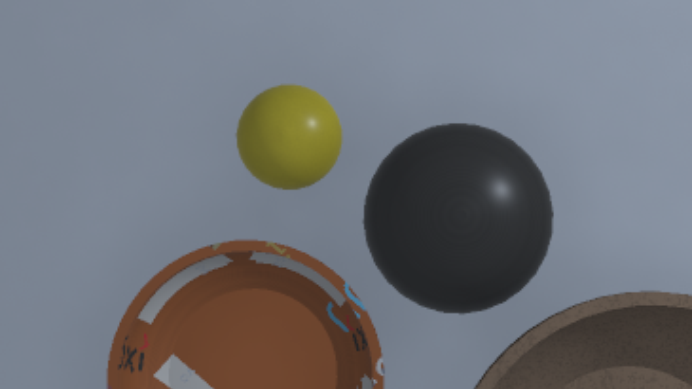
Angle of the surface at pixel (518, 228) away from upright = 53°
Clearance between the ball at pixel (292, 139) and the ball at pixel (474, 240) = 19 millimetres
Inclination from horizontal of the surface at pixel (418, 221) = 25°
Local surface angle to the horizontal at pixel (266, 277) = 40°
